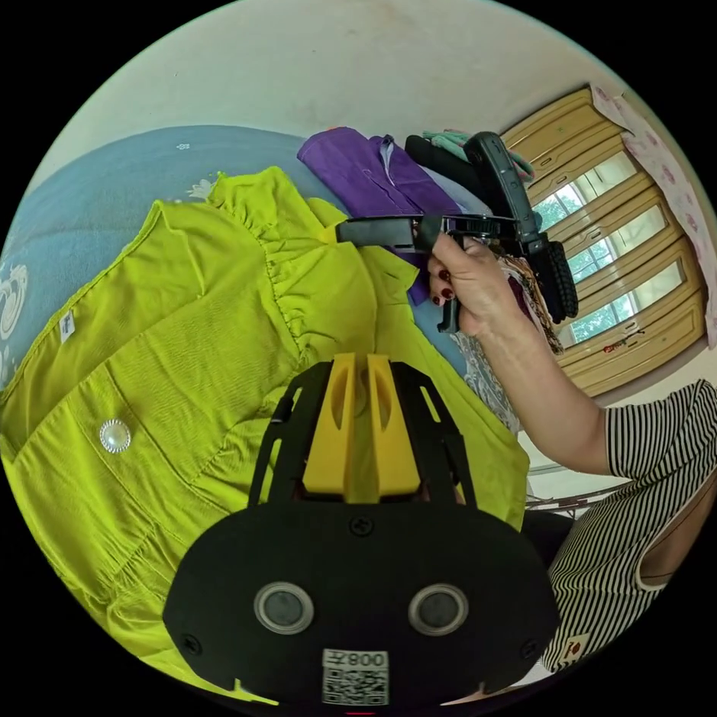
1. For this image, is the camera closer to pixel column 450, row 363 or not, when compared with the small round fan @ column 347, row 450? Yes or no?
not visible
2. I'd like the distance from the camera to pixel column 294, row 468. [centimeters]
6.5
3. depth of pixel column 395, row 463
[centimeters]
6.7
4. Is a lime-green short-sleeve blouse visible? Yes or no?
yes
